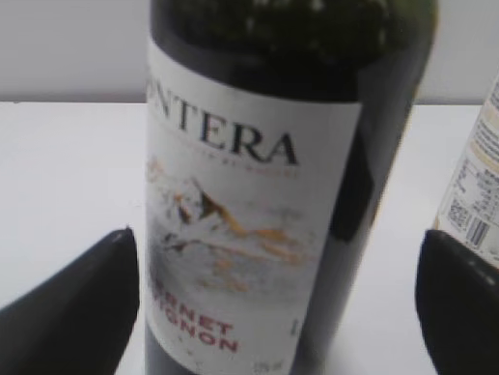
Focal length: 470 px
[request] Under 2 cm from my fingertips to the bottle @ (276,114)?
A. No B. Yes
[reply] A. No
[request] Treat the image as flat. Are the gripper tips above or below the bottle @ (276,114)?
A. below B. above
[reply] A. below
